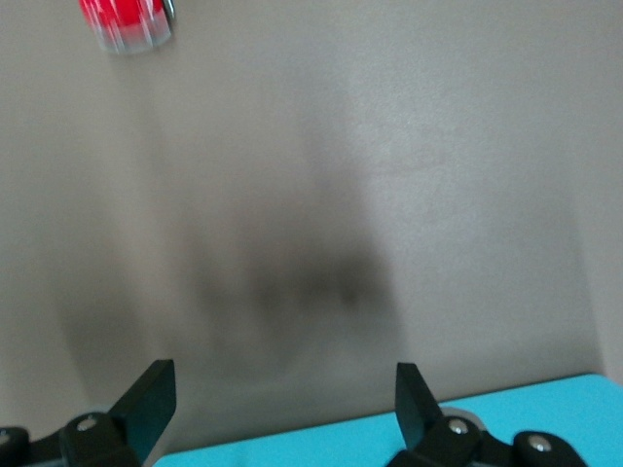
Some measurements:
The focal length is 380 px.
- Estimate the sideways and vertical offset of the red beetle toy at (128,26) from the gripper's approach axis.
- Go 10 centimeters left and 17 centimeters up.
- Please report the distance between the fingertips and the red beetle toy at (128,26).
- About 21 centimeters straight-line.
